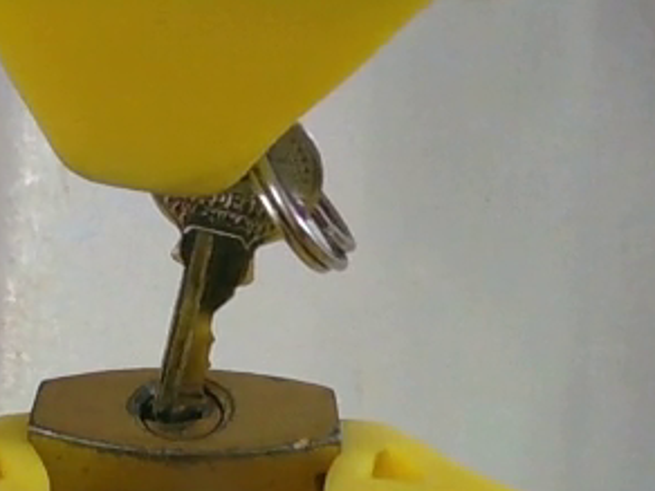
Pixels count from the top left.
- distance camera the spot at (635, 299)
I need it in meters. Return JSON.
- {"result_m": 0.187}
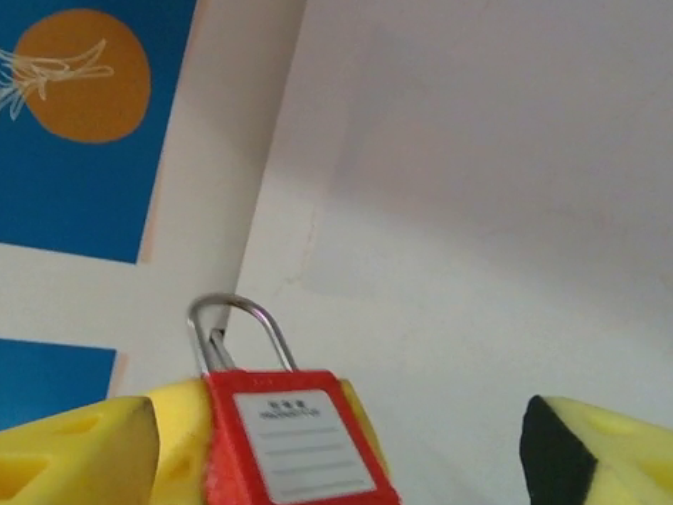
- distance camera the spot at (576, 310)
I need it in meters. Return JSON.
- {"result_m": 0.267}
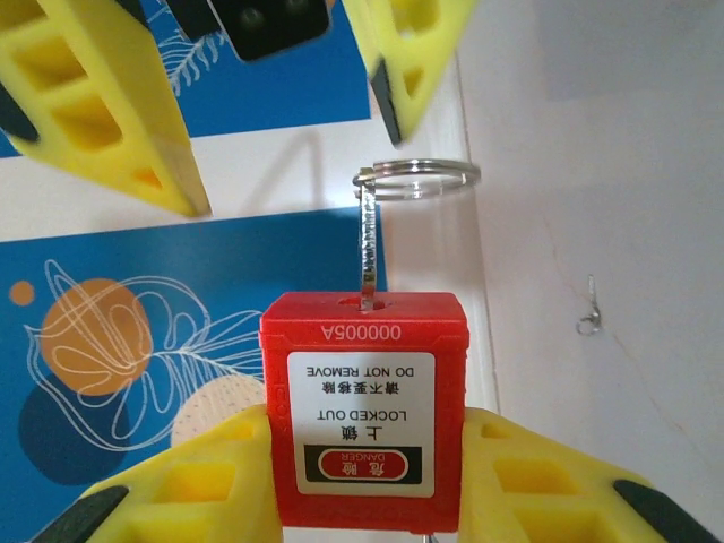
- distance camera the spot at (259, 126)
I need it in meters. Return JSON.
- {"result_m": 0.643}
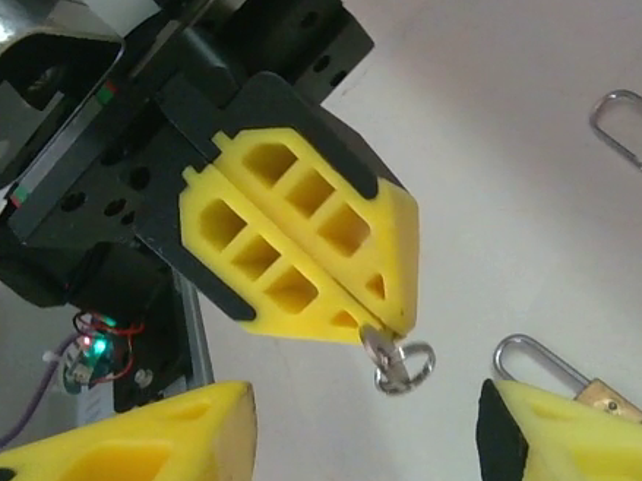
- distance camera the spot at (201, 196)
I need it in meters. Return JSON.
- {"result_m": 0.138}
